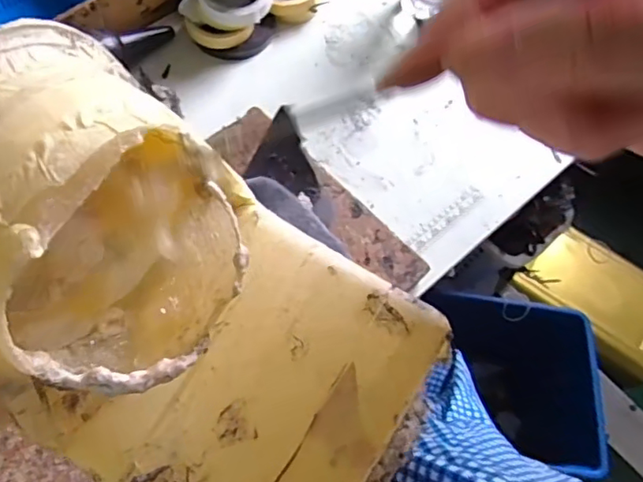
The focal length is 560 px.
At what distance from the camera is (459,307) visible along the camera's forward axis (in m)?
1.131

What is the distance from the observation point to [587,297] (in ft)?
4.069

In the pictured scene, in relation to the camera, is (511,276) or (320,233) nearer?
(320,233)

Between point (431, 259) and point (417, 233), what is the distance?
0.121ft

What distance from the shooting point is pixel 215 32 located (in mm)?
733

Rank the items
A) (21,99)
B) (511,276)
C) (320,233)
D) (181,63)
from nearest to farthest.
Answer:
(21,99)
(320,233)
(181,63)
(511,276)

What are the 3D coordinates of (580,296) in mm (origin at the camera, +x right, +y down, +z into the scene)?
(538, 116, 1243)

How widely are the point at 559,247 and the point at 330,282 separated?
120.9 cm

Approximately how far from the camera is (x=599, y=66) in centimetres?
11.9

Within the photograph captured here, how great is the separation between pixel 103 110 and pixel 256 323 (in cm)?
8.3

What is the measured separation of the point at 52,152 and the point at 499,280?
1.181m

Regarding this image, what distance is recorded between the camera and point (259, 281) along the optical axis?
0.179 metres

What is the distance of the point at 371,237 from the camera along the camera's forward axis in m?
0.654

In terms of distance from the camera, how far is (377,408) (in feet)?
0.538

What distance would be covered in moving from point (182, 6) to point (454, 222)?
0.467 metres

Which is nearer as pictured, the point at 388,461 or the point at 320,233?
the point at 388,461

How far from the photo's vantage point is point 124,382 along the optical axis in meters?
0.132

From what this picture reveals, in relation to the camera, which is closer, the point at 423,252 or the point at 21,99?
the point at 21,99

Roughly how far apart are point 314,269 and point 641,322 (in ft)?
4.106

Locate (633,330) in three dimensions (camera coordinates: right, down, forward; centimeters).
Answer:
(63.5, 18.5, 123.1)

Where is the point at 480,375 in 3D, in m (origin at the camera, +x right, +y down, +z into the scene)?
(0.308, 0.265, 1.146)

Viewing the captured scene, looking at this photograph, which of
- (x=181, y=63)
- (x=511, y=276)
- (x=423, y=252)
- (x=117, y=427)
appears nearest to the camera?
(x=117, y=427)

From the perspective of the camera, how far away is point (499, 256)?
999 millimetres
